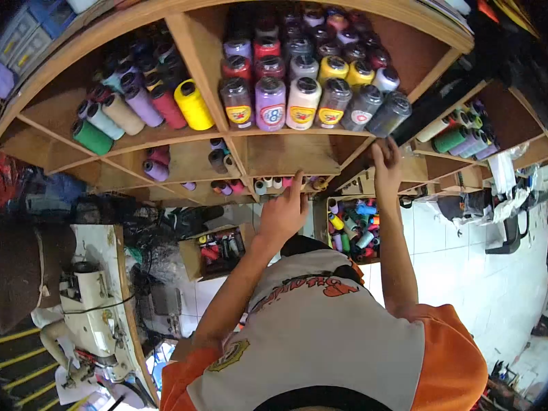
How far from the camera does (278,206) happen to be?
378mm

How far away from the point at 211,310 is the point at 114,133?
0.42m

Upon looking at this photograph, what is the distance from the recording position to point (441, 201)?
1.36m

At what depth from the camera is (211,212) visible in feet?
4.46

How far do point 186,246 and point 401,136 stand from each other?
1086mm

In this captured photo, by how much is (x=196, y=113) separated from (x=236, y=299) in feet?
1.07

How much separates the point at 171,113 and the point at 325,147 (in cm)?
55.3

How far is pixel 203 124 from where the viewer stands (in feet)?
1.13

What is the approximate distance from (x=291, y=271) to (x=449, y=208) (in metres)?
1.66

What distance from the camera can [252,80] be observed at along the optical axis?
0.27 m

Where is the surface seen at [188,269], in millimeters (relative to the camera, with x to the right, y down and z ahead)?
(-456, 340, 1024)

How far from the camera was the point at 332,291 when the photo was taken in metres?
0.28

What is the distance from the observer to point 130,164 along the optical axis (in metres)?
0.55

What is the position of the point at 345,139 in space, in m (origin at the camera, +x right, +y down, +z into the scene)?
(0.245, -0.226, 0.666)

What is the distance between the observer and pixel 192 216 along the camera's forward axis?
1329 mm

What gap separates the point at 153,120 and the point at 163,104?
0.228 feet

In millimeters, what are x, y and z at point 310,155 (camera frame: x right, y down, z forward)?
(122, -168, 690)

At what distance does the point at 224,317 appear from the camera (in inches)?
12.67

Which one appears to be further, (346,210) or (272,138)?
(346,210)
